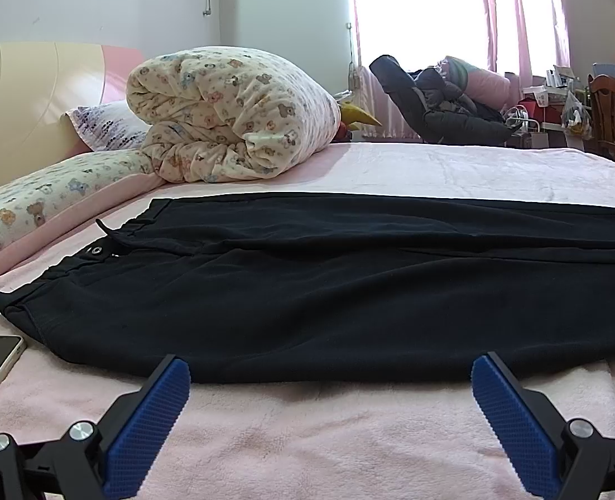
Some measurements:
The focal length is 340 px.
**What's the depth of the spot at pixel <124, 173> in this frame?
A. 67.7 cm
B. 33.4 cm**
A

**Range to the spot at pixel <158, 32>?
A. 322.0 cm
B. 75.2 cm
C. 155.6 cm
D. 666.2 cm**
C

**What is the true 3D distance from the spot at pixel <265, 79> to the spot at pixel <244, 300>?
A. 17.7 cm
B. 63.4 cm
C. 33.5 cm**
B

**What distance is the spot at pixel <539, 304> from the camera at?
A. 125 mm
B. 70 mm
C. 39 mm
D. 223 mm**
D

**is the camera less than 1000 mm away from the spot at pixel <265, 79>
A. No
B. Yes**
B

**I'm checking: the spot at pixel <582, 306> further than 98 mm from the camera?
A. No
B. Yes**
B

